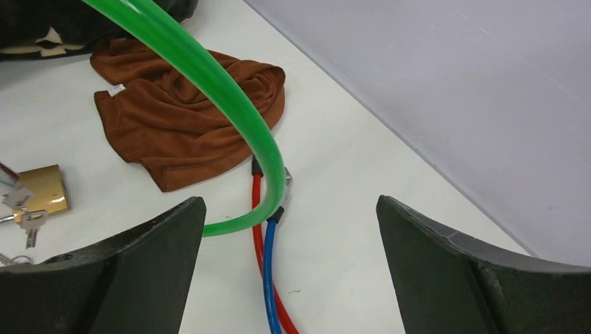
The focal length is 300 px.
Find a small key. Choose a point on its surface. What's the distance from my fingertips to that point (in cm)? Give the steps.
Where the fingertips would meet: pixel (290, 201), depth ≈ 15.0 cm
Small key: pixel (33, 217), depth ≈ 34.4 cm
Forward = object depth - fingertip depth = 34.4 - 15.0 = 19.4 cm
Right of the fingertips ≈ -29.8 cm
Down from the fingertips ≈ 4.0 cm
Distance = sqrt(forward^2 + right^2 + down^2) = sqrt(19.4^2 + (-29.8)^2 + 4.0^2) = 35.8 cm
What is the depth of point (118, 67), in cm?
50.2
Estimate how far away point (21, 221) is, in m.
0.339
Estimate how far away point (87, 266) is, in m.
0.065
